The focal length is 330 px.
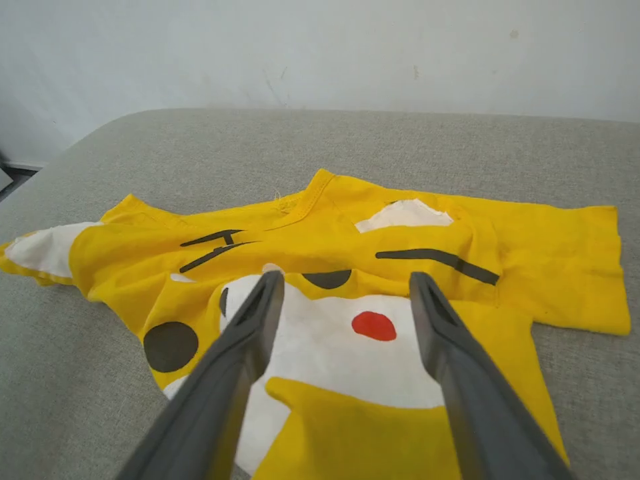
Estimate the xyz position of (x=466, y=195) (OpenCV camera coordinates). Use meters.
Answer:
(0.115, -0.036, 0.253)

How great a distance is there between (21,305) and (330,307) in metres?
0.293

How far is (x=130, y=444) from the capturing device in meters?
0.202

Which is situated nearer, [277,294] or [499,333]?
[277,294]

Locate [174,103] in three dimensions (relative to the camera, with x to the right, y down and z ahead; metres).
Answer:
(-0.325, -0.305, 0.754)

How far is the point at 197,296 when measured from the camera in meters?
0.210

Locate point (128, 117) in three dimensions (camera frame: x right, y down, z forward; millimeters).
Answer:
(-327, -210, 579)

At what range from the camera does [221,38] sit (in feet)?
1.873

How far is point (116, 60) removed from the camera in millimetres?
725

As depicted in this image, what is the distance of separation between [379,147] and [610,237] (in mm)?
207

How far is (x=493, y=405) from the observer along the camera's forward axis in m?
0.062

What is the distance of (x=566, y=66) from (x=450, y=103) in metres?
0.150

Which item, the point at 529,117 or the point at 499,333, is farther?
the point at 529,117

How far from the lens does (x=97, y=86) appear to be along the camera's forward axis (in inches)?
32.53

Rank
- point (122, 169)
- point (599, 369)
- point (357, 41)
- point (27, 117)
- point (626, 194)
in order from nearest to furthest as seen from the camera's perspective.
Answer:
1. point (599, 369)
2. point (626, 194)
3. point (122, 169)
4. point (357, 41)
5. point (27, 117)

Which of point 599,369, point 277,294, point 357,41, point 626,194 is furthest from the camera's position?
point 357,41

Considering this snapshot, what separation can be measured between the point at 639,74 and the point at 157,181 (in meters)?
0.570

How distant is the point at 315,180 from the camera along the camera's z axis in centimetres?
27.4

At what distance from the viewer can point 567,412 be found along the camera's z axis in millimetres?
148

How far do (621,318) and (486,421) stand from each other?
165 mm

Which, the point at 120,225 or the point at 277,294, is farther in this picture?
the point at 120,225

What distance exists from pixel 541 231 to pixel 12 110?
1.554 metres

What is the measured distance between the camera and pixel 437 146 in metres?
0.313
